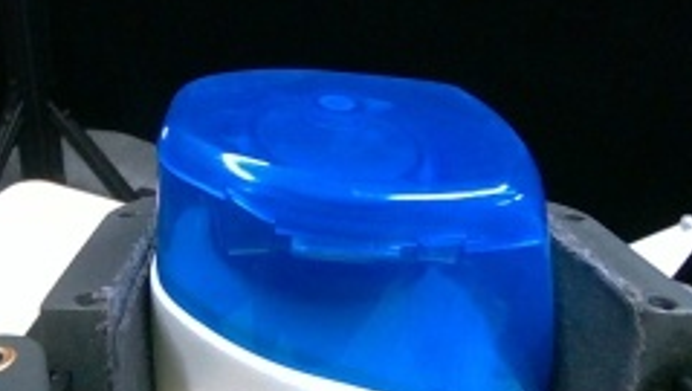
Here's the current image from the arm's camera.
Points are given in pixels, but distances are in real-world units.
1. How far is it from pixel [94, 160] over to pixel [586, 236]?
roughly 57.9 inches
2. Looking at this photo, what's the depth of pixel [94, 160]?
That's 55.9 inches.
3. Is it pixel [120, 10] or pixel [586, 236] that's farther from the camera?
My answer is pixel [120, 10].
